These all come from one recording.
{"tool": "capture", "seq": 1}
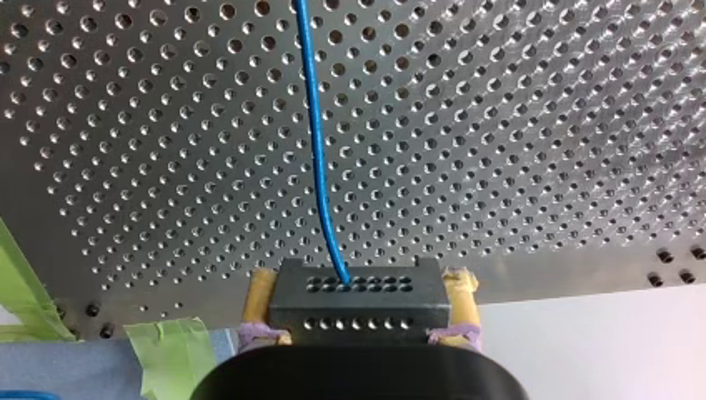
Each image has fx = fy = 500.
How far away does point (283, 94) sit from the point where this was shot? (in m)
0.325 m
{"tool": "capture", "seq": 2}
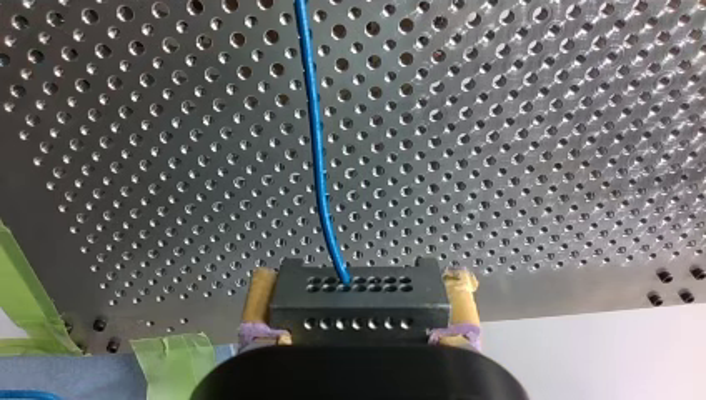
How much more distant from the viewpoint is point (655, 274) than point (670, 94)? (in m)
0.098 m
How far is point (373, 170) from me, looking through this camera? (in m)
0.362 m
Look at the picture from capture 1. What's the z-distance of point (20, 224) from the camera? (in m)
0.371 m
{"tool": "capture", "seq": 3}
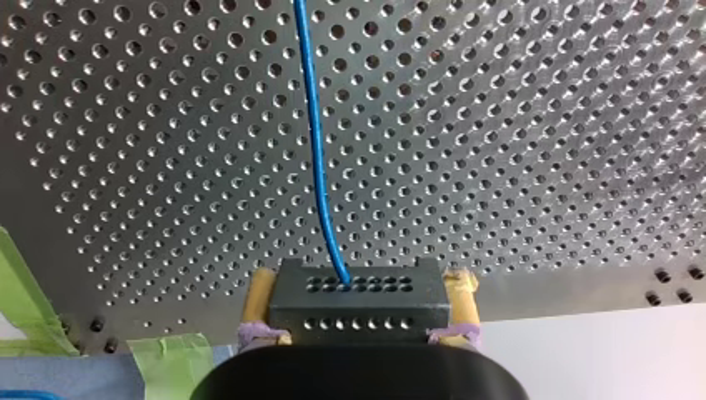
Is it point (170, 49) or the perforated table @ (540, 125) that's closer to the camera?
point (170, 49)
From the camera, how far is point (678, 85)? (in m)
0.339 m
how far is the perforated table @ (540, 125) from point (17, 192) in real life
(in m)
0.367 m
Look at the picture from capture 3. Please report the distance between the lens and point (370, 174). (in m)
0.361 m
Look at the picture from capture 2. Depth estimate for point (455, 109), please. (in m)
0.335 m
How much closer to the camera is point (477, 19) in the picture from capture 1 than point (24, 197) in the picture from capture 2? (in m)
0.054 m
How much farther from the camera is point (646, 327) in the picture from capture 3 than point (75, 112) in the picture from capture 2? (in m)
0.219 m
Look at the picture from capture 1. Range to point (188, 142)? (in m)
0.340 m
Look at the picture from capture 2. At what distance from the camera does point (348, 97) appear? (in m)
0.329 m
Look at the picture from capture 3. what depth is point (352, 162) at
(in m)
0.354 m
